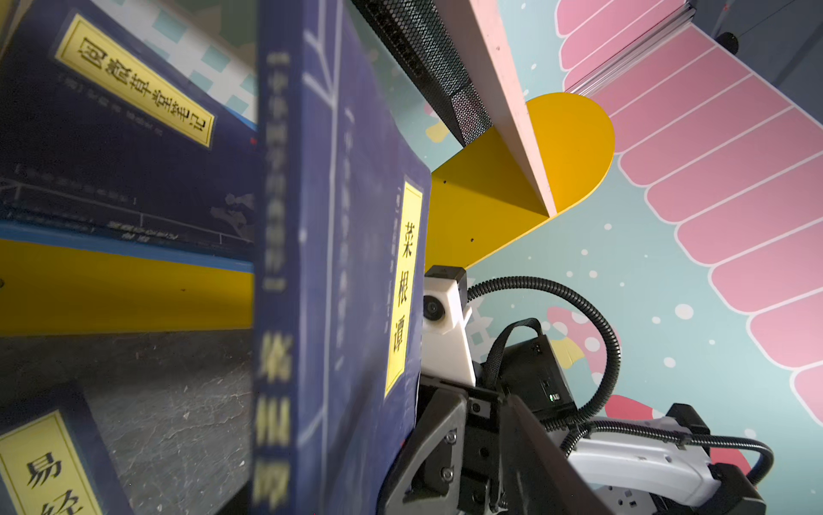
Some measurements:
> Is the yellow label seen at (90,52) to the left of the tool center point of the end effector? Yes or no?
yes
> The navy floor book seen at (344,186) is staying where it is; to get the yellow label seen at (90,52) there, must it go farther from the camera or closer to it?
closer
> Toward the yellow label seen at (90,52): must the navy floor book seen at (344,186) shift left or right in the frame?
left
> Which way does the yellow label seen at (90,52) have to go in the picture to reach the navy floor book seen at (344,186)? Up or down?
down
